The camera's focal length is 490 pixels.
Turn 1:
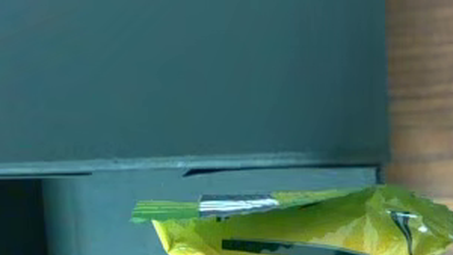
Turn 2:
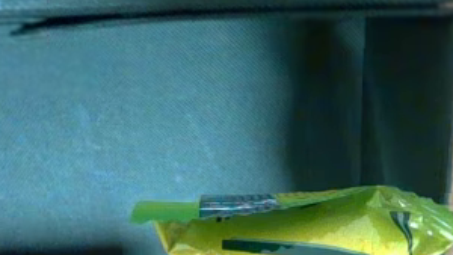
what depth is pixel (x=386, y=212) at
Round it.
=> 8 cm
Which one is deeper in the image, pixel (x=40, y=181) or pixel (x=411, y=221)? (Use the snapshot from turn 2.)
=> pixel (x=40, y=181)
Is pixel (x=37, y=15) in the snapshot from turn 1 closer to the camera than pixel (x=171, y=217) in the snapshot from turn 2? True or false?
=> false
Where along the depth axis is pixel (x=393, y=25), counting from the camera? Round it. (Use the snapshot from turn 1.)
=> 25 cm
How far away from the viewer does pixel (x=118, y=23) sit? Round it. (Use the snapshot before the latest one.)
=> 23 cm
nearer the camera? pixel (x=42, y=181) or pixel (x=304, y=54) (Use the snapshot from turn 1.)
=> pixel (x=304, y=54)
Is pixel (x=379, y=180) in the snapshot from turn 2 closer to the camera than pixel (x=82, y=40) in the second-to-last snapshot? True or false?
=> true
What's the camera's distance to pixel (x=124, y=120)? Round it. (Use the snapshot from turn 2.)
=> 17 cm
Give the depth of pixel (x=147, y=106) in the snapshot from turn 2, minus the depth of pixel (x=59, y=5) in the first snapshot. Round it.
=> -7 cm
